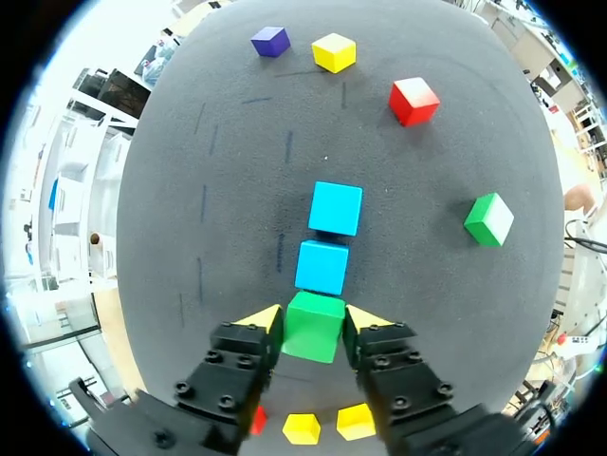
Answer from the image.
Operator: Is point (226, 275) more in the foreground than point (413, 84)?
Options: Yes | No
Robot: No
Operator: Does point (191, 90) lie farther from the camera than point (293, 383)?
Options: Yes | No
Robot: Yes
Operator: What depth would a depth sensor at the camera report for point (207, 260)?
Options: 27.4 cm | 16.9 cm
Robot: 16.9 cm
Operator: Would point (329, 221) be farther from the viewpoint than point (253, 191)?
Options: No | Yes
Robot: No
Operator: How far is point (226, 275) away from point (253, 191)?
Options: 12.0 cm | 18.3 cm | 7.9 cm
Robot: 7.9 cm
